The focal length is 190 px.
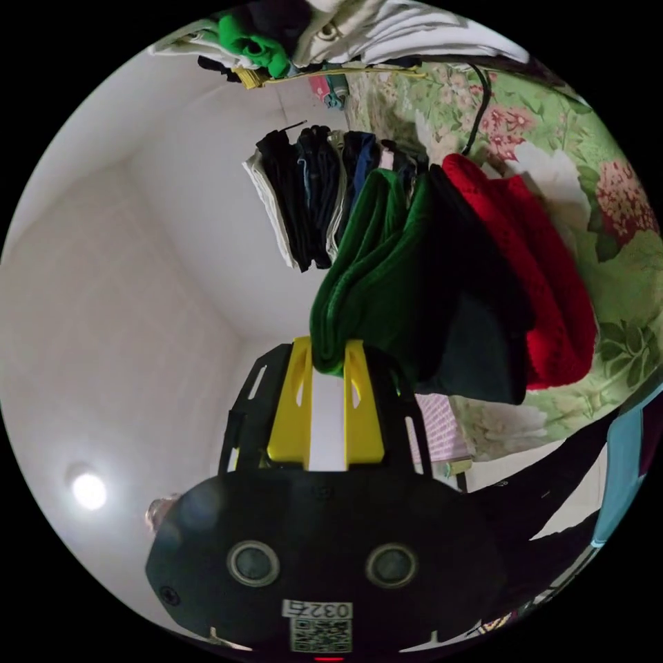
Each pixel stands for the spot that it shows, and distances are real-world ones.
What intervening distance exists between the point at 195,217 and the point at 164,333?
1129 millimetres

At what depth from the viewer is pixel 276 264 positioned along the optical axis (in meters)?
1.641

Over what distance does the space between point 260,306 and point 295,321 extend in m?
0.428

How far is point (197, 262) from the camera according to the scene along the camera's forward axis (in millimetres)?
1576

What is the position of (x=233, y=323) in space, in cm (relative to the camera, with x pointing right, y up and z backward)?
(-119.3, 17.1, -229.3)

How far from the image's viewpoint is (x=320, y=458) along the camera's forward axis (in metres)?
1.600

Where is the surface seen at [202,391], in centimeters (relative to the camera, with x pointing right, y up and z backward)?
(-144.2, -61.5, -190.9)

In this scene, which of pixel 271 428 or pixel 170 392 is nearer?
pixel 271 428

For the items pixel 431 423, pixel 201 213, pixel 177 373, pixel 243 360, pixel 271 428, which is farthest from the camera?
pixel 243 360

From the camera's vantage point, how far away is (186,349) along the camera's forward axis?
1.781 m

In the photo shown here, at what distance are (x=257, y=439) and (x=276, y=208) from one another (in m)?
0.428

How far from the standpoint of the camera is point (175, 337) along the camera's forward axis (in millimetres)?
1655

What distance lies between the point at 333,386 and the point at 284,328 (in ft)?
3.066

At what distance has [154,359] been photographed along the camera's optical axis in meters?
1.412

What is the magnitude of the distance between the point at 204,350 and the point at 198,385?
1.346 feet

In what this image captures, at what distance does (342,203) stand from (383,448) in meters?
0.435

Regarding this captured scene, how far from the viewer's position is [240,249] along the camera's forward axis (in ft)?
4.952

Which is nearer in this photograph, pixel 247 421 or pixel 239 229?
pixel 247 421

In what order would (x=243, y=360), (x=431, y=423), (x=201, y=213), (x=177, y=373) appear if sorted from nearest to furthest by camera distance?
(x=431, y=423)
(x=201, y=213)
(x=177, y=373)
(x=243, y=360)

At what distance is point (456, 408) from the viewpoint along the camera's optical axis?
306mm

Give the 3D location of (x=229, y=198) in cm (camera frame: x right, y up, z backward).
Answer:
(-74.6, 104.5, -114.5)

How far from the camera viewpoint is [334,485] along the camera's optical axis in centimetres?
4.5
